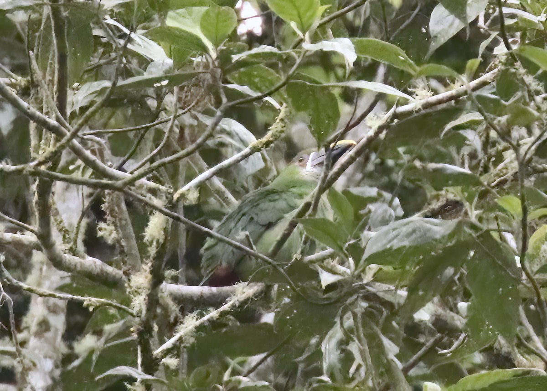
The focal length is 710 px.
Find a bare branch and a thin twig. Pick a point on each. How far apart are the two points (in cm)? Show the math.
Bare branch: pixel (241, 155), depth ≈ 100.2 cm
Thin twig: pixel (377, 134), depth ≈ 93.3 cm
Difference across the image ≈ 18.5 cm
Depth difference = 100.2 - 93.3 = 6.9 cm
Straight-line distance = √(difference across the image² + depth difference²) = √(18.5² + 6.9²) = 19.7 cm
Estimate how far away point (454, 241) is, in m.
0.81
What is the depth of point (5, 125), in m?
1.33
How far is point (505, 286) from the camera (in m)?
0.80
